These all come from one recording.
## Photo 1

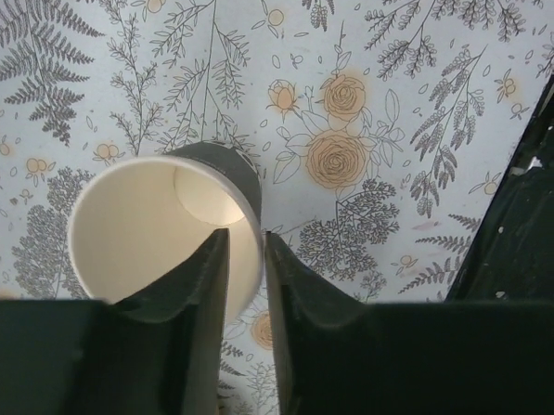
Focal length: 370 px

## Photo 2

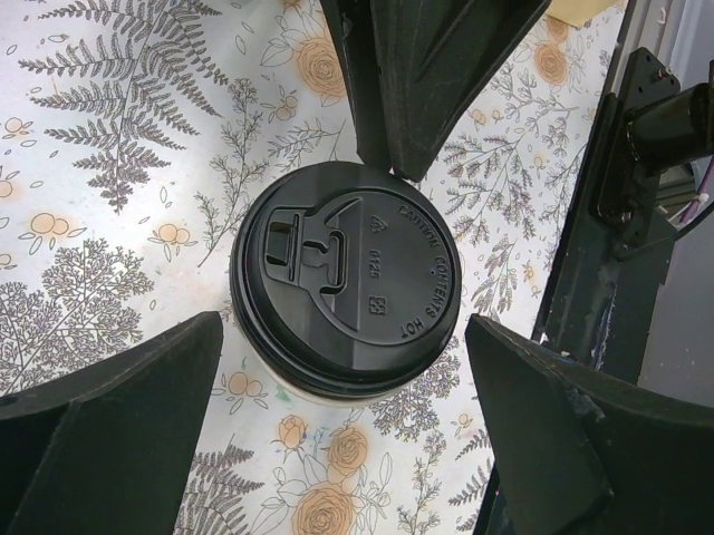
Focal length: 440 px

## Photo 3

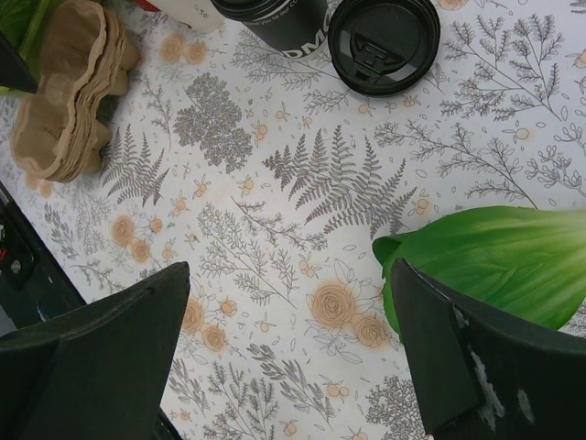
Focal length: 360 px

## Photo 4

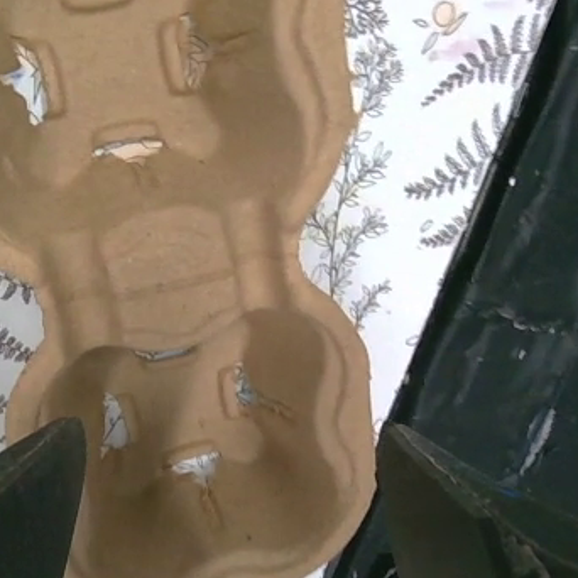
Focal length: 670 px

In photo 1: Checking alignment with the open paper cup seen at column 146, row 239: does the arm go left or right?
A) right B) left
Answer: B
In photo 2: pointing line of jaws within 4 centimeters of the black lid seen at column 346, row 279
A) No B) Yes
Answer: B
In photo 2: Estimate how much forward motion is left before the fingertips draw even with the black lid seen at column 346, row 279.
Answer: 0.5 centimeters
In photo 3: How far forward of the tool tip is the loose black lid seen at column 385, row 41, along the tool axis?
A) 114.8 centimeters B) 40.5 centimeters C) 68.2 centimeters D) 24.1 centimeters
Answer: D
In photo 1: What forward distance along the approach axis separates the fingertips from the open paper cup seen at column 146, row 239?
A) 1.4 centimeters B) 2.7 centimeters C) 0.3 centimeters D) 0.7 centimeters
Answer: B
